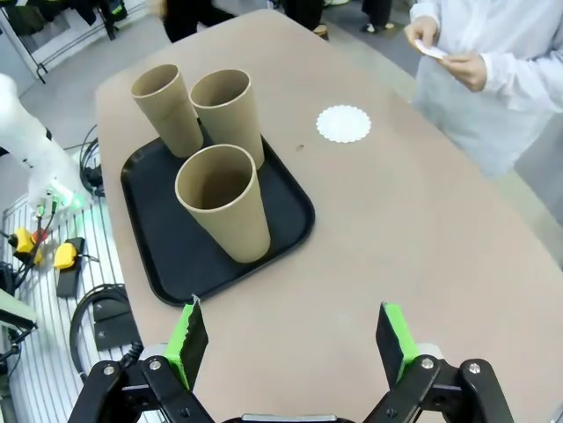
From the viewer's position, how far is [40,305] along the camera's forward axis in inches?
24.18

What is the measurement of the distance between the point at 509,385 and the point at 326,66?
681mm

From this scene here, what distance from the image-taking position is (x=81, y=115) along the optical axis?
2164 millimetres

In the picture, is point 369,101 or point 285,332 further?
point 369,101

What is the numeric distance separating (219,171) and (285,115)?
264 millimetres

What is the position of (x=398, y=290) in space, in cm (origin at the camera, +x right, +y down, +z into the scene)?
(15.1, 8.8, 39.8)

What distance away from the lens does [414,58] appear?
1.962m

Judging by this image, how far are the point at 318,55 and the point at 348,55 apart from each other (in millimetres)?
1652

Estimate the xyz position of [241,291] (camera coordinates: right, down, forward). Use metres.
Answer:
(-0.057, 0.092, 0.425)

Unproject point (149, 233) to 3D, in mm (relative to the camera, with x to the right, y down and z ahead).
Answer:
(-217, 17, 488)

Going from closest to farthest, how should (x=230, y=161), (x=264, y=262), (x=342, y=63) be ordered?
1. (x=230, y=161)
2. (x=264, y=262)
3. (x=342, y=63)

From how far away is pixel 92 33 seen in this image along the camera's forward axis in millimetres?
2847

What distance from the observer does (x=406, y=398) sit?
74 mm

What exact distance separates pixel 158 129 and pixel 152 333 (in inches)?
12.68

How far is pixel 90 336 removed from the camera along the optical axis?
1.860 ft

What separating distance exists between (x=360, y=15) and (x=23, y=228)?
2.855 metres

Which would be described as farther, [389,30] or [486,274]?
[389,30]

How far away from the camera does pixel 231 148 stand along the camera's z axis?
33.7 cm

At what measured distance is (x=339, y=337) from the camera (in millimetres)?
379

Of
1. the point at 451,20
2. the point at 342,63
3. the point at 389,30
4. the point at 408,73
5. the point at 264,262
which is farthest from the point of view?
the point at 389,30

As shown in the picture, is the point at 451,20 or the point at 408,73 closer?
the point at 451,20

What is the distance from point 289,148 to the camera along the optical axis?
0.534 meters

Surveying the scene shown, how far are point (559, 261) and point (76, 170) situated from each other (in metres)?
2.065
